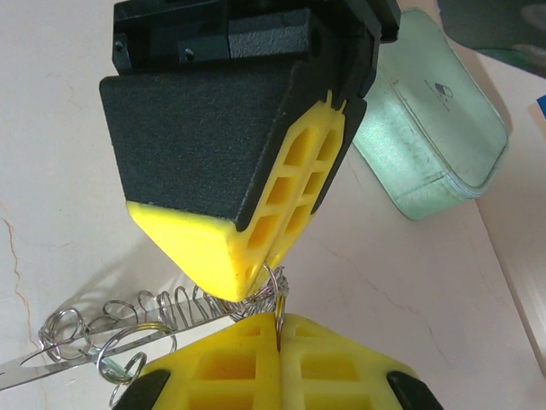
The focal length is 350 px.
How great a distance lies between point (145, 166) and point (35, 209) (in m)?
0.204

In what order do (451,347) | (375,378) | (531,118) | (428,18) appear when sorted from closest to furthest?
(375,378) < (451,347) < (428,18) < (531,118)

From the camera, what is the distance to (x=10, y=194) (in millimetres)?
236

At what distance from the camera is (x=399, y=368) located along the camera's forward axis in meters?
0.065

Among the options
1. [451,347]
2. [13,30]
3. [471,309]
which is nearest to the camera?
[13,30]

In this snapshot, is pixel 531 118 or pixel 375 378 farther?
pixel 531 118

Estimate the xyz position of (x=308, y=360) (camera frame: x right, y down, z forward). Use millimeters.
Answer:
(7, 31, 71)

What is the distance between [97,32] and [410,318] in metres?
0.437

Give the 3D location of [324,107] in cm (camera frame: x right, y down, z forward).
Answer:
(1.3, -2.4, 8.7)

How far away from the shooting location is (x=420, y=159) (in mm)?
412

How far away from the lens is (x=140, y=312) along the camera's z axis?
0.254 meters

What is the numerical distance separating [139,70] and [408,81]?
1.314 feet

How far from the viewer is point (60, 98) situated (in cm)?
27.8

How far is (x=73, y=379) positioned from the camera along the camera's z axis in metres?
0.220

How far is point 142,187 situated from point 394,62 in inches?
16.09

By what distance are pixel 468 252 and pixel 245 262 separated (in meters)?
0.529

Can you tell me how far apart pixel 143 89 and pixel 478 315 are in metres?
0.538

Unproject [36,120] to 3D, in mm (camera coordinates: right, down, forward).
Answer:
(-177, -63, 262)

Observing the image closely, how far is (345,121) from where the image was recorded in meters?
0.104

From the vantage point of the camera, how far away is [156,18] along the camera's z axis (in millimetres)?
87

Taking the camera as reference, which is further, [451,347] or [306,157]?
[451,347]

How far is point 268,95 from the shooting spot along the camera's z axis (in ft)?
0.225
